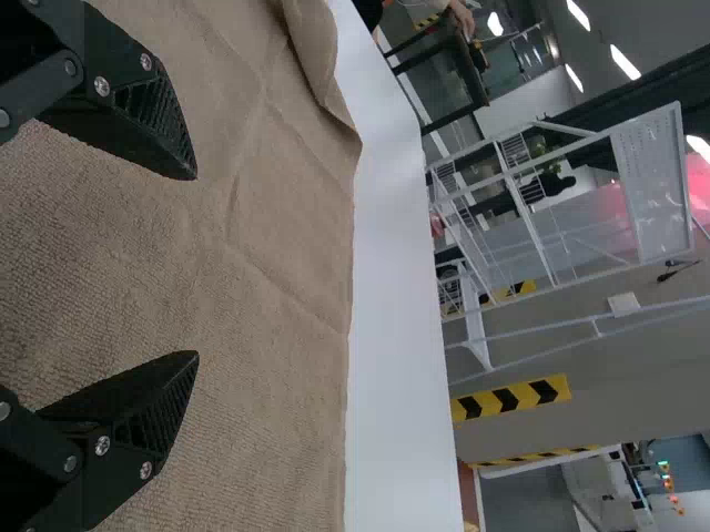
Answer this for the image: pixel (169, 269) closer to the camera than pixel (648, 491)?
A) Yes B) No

A) Yes

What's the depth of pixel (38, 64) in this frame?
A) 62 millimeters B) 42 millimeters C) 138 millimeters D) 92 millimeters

D) 92 millimeters

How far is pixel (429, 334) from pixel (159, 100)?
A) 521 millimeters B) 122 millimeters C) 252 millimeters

A) 521 millimeters

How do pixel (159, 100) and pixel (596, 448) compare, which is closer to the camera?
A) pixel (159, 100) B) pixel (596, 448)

A) pixel (159, 100)

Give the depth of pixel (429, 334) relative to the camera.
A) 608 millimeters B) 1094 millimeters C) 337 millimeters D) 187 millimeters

A) 608 millimeters

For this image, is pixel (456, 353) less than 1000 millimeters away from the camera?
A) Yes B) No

B) No

